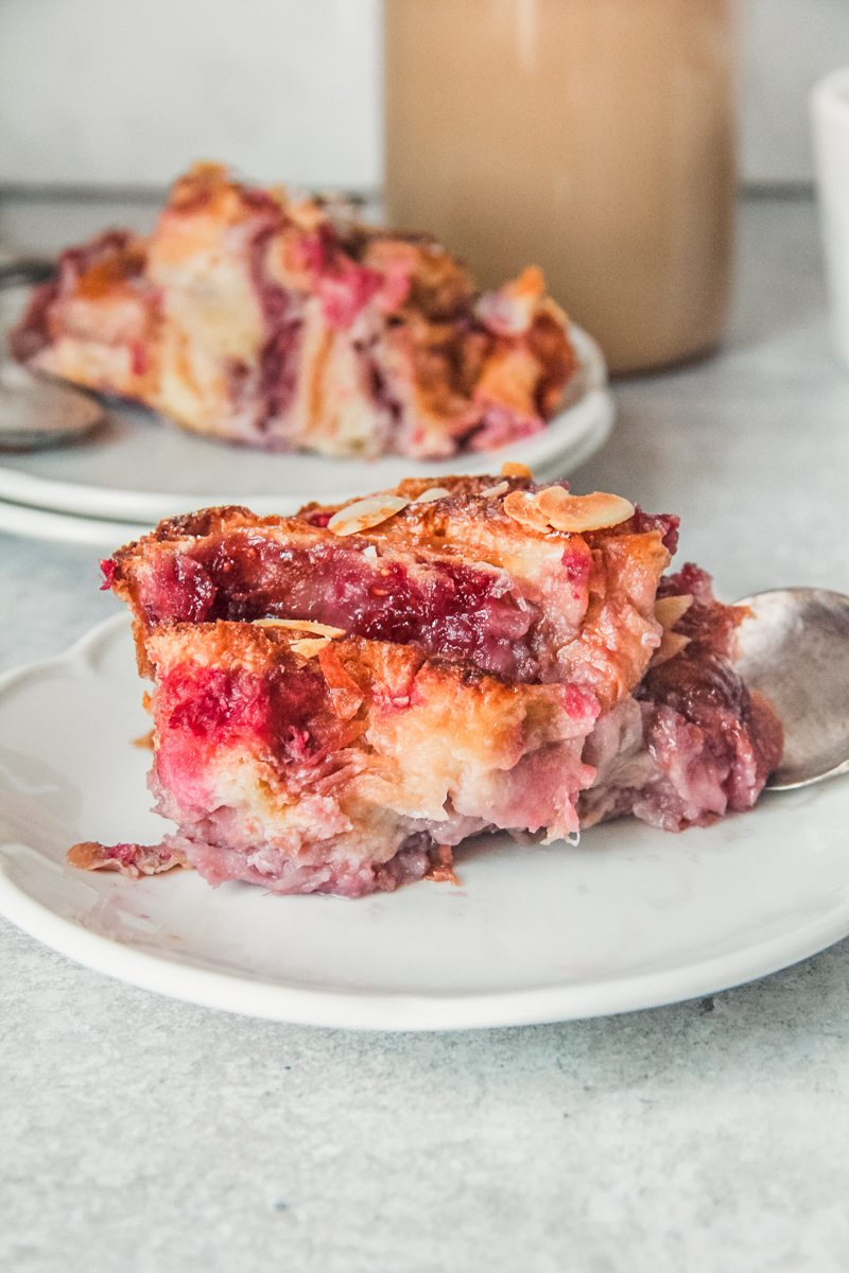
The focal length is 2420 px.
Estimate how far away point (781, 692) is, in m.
0.463
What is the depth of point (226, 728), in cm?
40.8
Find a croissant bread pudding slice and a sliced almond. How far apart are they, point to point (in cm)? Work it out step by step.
Croissant bread pudding slice: pixel (427, 685), depth ≈ 40.9 cm
Sliced almond: pixel (300, 626), depth ≈ 42.1 cm
Offset across the image ≈ 2.4 cm
Depth offset = 42.1 - 40.9 = 1.2 cm
Straight-line distance = √(offset across the image² + depth offset²) = √(2.4² + 1.2²) = 2.7 cm
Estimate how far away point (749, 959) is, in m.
0.381
